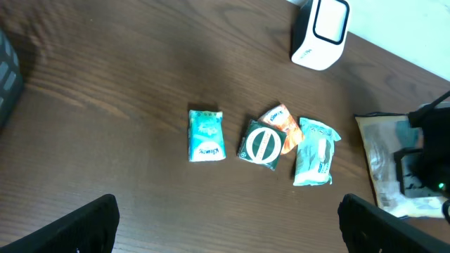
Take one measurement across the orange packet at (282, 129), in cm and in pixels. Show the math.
True size ≈ 7.4 cm
Edges: (270, 110), (294, 147)
Size in the image = sqrt((294 - 270)^2 + (147 - 110)^2) = 44 px
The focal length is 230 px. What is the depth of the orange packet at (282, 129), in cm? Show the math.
Distance = focal length * true size / size in the image = 230 * 7.4 / 44 = 38.7 cm
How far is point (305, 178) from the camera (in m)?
0.38
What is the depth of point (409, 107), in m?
0.57
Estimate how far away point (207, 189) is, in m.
0.35
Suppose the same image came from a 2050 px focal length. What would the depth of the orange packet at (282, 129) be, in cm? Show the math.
Distance = focal length * true size / size in the image = 2050 * 7.4 / 44 = 344.8 cm
